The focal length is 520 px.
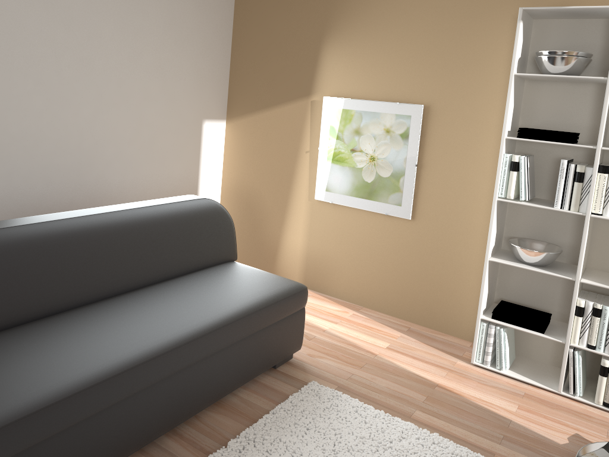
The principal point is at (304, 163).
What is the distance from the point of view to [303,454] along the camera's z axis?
2.22 m

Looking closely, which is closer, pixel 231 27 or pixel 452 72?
pixel 452 72

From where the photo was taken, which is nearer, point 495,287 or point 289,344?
point 289,344

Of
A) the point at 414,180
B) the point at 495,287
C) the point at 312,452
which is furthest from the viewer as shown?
the point at 414,180

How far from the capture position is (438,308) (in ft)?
12.0

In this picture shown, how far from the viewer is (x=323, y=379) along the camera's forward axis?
2.90 metres

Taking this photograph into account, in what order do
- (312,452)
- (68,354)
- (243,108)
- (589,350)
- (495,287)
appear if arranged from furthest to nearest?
(243,108), (495,287), (589,350), (312,452), (68,354)

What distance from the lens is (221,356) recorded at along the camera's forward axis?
8.15 feet

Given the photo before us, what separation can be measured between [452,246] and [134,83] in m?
2.53

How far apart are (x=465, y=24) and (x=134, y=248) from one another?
2.49m

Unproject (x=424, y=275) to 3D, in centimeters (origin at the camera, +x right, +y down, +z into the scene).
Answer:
(85, 79, 371)

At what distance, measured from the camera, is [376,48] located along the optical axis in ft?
12.6

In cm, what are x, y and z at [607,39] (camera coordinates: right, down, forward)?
(175, -71, 302)

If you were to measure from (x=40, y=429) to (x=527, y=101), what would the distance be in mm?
3017

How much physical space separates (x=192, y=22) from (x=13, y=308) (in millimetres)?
2661

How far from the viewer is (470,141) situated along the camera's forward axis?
348cm

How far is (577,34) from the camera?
3098 millimetres

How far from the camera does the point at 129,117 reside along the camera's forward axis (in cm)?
381

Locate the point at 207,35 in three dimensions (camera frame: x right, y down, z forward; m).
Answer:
(-0.80, -1.06, 4.33)

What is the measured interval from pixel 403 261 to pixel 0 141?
8.98 ft

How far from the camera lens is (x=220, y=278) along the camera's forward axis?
297 centimetres

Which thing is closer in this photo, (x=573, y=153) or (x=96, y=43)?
(x=573, y=153)

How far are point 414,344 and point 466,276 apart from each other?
574 millimetres
